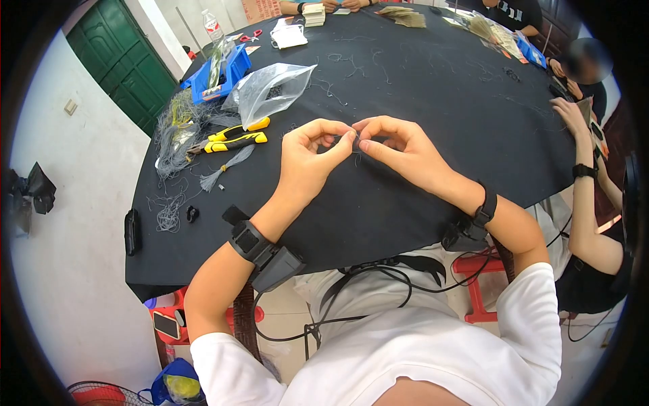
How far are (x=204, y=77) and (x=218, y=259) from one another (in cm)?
49.6

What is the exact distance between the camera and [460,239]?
0.661 feet

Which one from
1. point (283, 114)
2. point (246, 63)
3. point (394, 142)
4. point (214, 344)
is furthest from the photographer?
point (246, 63)

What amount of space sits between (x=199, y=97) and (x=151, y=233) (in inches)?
13.65

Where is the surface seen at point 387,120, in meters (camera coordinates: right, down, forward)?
(0.072, -0.095, 0.215)

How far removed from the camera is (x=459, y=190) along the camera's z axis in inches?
7.78

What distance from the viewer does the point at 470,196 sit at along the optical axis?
198 millimetres

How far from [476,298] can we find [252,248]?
3.244 feet

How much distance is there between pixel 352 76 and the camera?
1.283 feet

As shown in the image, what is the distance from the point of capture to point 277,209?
22.2cm

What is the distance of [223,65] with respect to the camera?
1.243 ft

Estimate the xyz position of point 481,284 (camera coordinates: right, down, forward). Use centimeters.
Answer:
(81.2, 41.7, 77.6)

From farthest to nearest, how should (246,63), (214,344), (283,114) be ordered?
1. (246,63)
2. (283,114)
3. (214,344)

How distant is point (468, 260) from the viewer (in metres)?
0.812

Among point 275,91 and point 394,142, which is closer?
point 394,142

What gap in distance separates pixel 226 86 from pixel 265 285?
43.9cm

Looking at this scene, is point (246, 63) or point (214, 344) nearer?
point (214, 344)

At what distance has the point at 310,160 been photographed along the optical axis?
0.702 feet

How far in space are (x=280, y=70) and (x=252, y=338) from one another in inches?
18.12

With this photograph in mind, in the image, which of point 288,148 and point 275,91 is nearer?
point 288,148

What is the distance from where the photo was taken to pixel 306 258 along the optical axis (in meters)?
0.268

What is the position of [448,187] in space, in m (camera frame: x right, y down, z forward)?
(0.136, -0.019, 0.197)

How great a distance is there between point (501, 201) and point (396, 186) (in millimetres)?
151
